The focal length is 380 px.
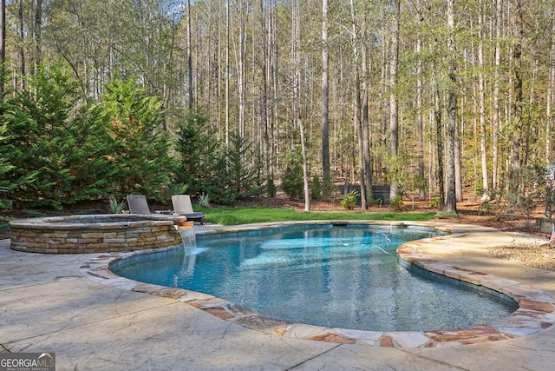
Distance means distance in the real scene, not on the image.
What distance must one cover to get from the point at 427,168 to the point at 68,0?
2751 cm

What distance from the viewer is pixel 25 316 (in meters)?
3.13

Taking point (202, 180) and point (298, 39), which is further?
point (298, 39)

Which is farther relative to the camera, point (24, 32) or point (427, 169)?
point (427, 169)

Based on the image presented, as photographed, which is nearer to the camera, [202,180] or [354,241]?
[354,241]

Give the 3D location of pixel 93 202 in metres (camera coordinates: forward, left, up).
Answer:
(11.92, 5.76, -0.54)

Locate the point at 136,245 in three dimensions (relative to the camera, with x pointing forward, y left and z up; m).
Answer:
(6.90, 2.55, -1.08)

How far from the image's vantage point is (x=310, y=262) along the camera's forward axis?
697cm

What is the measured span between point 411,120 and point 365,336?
16.8 meters

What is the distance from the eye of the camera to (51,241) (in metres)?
6.38

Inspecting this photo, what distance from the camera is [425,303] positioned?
4.46m

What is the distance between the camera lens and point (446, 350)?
252 centimetres

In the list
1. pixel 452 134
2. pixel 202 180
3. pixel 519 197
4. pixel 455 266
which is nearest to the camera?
pixel 455 266

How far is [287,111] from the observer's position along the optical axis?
28.9 m

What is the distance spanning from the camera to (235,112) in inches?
1297

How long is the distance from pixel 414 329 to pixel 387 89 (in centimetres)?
1230

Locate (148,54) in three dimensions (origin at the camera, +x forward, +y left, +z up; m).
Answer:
(21.00, 7.09, 7.21)

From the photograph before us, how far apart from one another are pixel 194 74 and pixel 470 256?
3484 cm

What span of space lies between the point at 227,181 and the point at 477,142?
14.3m

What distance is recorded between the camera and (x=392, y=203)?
16.0 metres

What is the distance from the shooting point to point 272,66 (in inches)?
964

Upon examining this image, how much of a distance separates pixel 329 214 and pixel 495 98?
9.21 metres

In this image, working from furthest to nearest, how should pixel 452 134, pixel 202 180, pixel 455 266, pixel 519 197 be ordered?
1. pixel 202 180
2. pixel 452 134
3. pixel 519 197
4. pixel 455 266
